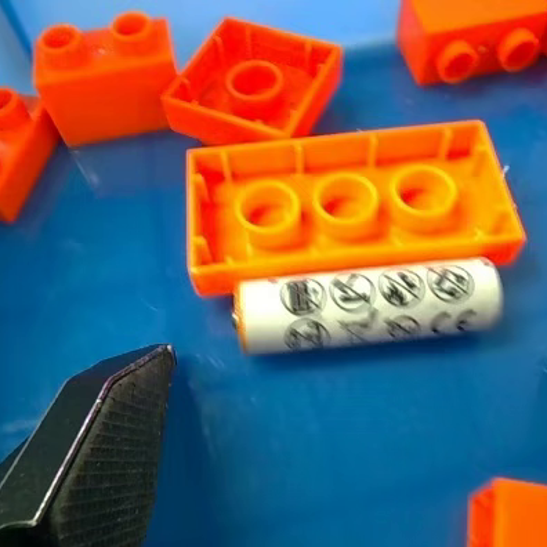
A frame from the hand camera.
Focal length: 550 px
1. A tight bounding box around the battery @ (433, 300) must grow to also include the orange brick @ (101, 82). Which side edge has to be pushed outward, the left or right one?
left
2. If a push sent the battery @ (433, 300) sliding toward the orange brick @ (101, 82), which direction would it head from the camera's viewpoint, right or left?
left
